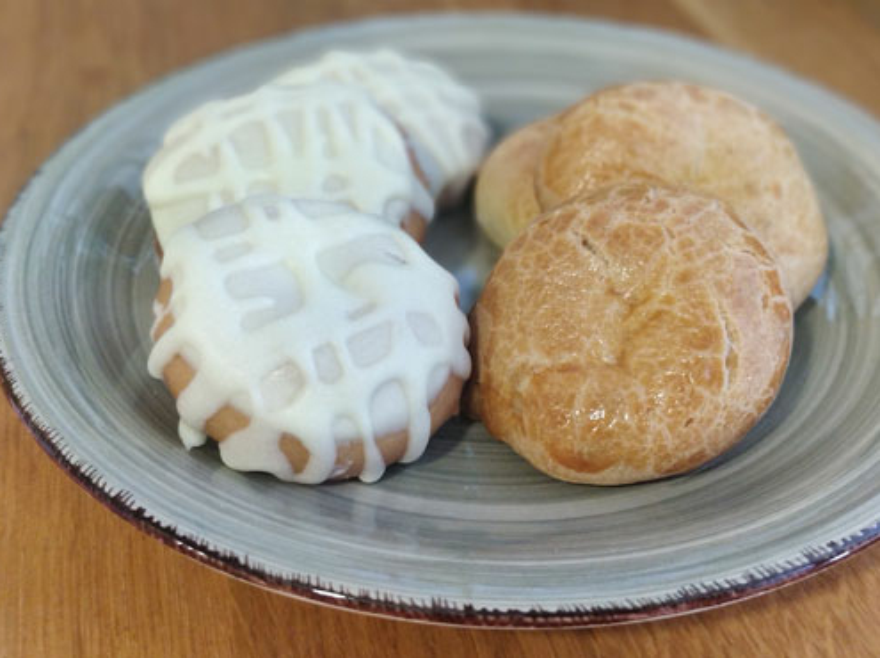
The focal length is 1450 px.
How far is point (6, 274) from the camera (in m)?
0.37
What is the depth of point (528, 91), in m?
0.48
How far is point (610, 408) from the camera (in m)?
0.33
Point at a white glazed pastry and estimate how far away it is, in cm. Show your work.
Location: (306, 337)
Edge pixels: (164, 287), (459, 390)
Size in pixels = √((459 - 164)² + (390 - 287)²) = 312 px
Actual size ≈ 7.2 cm
Depth = focal length · actual size / size in pixels = 1450 · 7.2 / 312 = 33.5 cm
